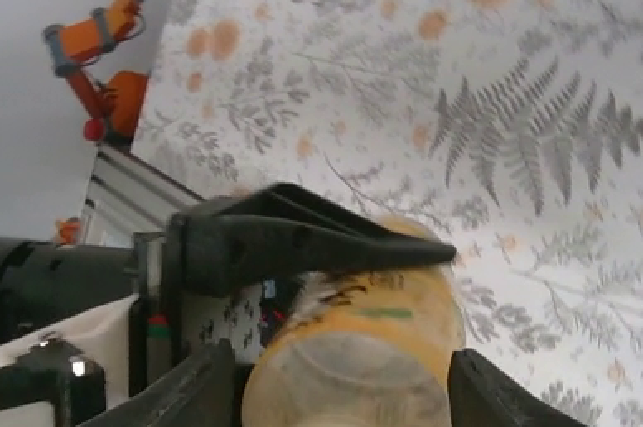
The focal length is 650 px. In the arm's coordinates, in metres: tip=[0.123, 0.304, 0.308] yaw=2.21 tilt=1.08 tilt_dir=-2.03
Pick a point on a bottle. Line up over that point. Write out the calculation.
Bottle: at (347, 419)
Where the gripper would land: (399, 353)
Error right in the image ≈ -0.001 m
Error up in the image ≈ -0.015 m
Image right, in the arm's axes = (cos(yaw), sin(yaw)) = (cos(2.21), sin(2.21)) = (-0.597, 0.803)
Image up, in the arm's axes = (-sin(yaw), cos(yaw)) = (-0.803, -0.597)
Move = error right × image right + error up × image up = -0.001 × (-0.597, 0.803) + (-0.015) × (-0.803, -0.597) = (0.013, 0.008) m
Goal = tip + move = (0.123, 0.304) + (0.013, 0.008) = (0.136, 0.312) m
Distance to move = √(0.013² + 0.008²) = 0.015 m
Lined up already (within 0.02 m)? 0.015 < 0.02, so yes
